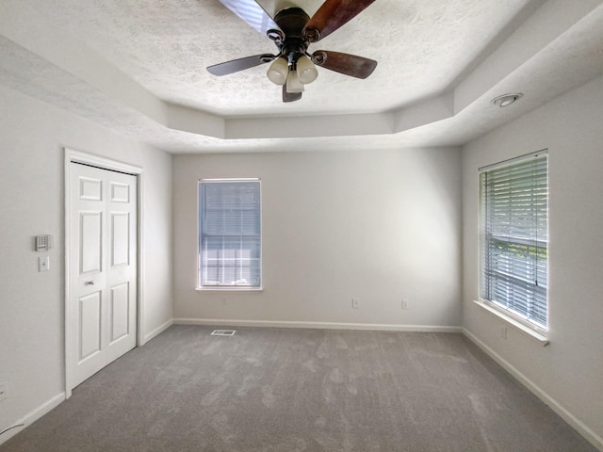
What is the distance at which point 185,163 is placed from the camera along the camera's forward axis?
12.8 ft

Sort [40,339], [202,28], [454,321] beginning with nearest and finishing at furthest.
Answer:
1. [202,28]
2. [40,339]
3. [454,321]

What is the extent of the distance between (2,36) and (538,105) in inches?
141

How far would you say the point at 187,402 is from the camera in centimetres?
223

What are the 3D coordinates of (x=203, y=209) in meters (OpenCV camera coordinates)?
(-1.43, -0.24, 3.96)

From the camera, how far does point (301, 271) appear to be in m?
3.79

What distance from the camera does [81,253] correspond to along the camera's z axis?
8.31 ft

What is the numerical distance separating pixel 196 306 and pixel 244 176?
78.2 inches

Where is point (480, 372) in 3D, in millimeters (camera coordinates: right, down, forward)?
(1738, 1419, 2635)

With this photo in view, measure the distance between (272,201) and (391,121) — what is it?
1.81 meters

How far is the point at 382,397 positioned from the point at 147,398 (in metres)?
1.97

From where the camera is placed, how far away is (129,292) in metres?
3.15

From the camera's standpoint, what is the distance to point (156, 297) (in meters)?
3.60

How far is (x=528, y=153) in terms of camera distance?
7.81ft

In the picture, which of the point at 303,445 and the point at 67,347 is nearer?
the point at 303,445

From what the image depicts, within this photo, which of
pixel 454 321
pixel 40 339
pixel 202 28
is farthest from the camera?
pixel 454 321

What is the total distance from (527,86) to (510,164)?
0.96 meters

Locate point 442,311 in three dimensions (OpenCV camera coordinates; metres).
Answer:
(1.87, 1.13, 3.61)

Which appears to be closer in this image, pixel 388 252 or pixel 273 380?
pixel 273 380

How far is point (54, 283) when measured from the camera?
223 centimetres

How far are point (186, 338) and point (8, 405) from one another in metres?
1.67

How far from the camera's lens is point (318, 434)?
189 cm
